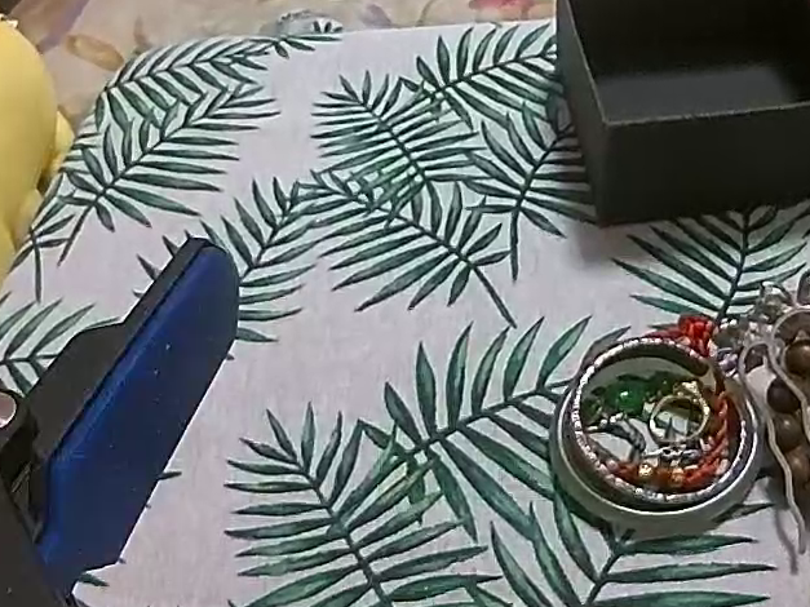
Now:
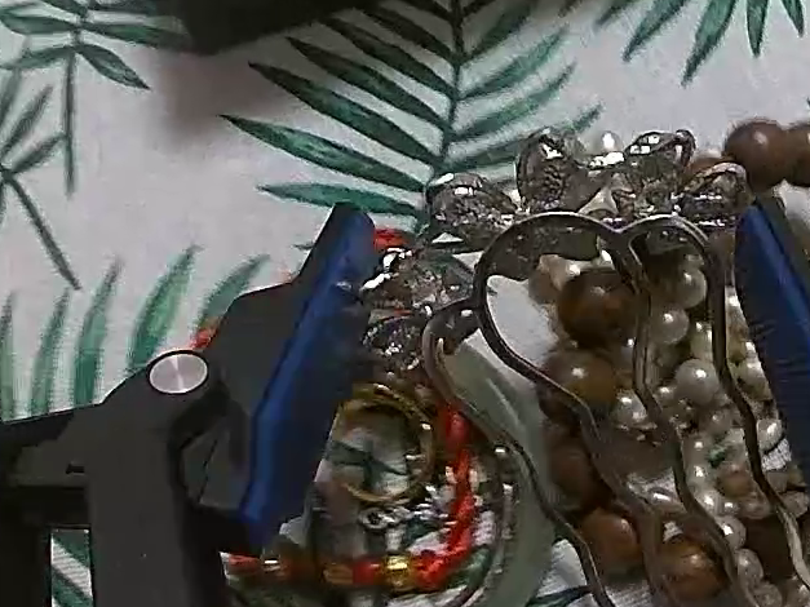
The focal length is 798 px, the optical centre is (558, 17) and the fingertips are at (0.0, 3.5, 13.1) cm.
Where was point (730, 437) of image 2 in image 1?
out of view
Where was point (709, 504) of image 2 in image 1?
out of view
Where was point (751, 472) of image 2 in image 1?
out of view
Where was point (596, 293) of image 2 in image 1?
[807, 350]
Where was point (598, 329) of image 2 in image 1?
[806, 369]
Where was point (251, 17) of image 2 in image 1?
[634, 212]
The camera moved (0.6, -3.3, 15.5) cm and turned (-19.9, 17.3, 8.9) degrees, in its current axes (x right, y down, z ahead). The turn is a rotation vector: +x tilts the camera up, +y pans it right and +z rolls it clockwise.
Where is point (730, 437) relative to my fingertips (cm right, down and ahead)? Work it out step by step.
Same point in image 1: out of view, so can't triangulate
Depth by eye ≈ 12.0 cm
Right of the camera ≈ 2.9 cm
Down from the camera ≈ 7.1 cm
Offset = (right, down, depth) − fingertips = (2.9, 7.1, 12.0) − (0.0, 3.5, 13.1) = (2.9, 3.6, -1.1) cm
Between the fingers? no
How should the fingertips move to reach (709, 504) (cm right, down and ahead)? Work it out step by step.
Same point in image 1: out of view, so can't triangulate
Depth by eye ≈ 11.1 cm
Right of the camera ≈ 2.5 cm
Down from the camera ≈ 7.9 cm
Offset = (right, down, depth) − fingertips = (2.5, 7.9, 11.1) − (0.0, 3.5, 13.1) = (2.5, 4.4, -2.0) cm
Between the fingers? no
